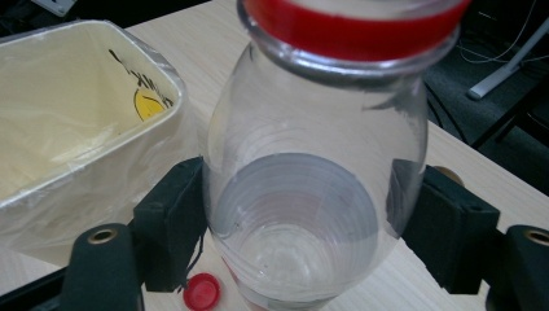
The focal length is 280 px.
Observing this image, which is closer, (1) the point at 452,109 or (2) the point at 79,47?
(2) the point at 79,47

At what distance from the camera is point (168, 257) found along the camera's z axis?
6.7cm

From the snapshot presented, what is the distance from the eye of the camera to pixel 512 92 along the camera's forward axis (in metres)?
1.488

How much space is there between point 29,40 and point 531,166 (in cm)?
163.9

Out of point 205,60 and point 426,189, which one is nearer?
point 426,189

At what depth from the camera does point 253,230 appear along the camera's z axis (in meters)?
0.072

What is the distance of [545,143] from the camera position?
0.791 metres

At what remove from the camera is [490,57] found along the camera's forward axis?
1.665 m

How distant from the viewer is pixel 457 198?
7.0 centimetres

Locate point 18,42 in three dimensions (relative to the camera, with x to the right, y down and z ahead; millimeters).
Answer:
(-212, -94, 233)

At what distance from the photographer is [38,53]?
24.5cm

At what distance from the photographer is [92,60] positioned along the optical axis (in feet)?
0.909

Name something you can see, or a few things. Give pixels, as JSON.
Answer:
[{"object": "red neck ring", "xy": [352, 33]}]

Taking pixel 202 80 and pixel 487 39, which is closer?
pixel 202 80

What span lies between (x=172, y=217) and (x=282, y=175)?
28 millimetres

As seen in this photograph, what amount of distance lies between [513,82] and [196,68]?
182.7 cm

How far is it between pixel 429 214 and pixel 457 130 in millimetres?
1467

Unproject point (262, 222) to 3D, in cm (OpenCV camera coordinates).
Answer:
(-0.3, 1.7, 7.0)
